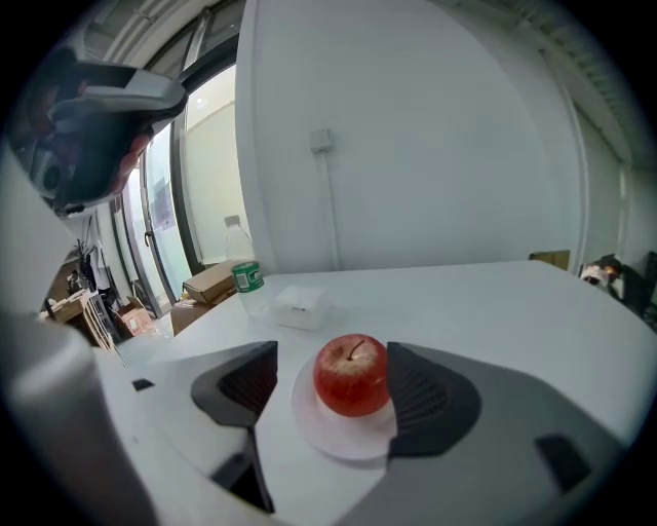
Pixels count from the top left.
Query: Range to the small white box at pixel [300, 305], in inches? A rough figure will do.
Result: Roughly 10 in.
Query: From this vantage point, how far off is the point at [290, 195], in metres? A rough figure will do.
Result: Around 0.59 m.
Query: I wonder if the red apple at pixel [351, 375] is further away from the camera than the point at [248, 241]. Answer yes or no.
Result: no
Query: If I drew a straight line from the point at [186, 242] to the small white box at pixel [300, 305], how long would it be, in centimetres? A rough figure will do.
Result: It comes to 145 cm.
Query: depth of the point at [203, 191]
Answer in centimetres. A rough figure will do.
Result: Approximately 93 cm.
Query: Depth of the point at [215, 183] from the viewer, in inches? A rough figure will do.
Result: I'd estimate 35 in.
